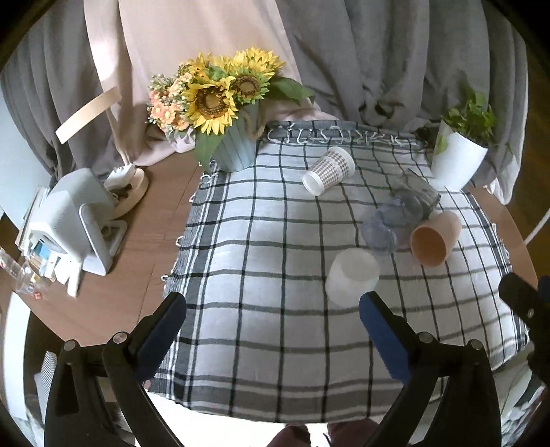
[INFO] camera range to the spot at (268,161): 49.1 centimetres
[INFO] the spot at (412,216) vs the spot at (231,370) closest: the spot at (231,370)
[INFO] camera range to the checked cloth near (261,241): 35.2 centimetres
[INFO] Euclidean the checked cloth near (261,241)–the table near (144,241): 25.1 centimetres
[INFO] depth to the spot at (157,203): 45.2 centimetres
[INFO] straight-line distance the spot at (157,203) to the spot at (412,216): 53.1 centimetres
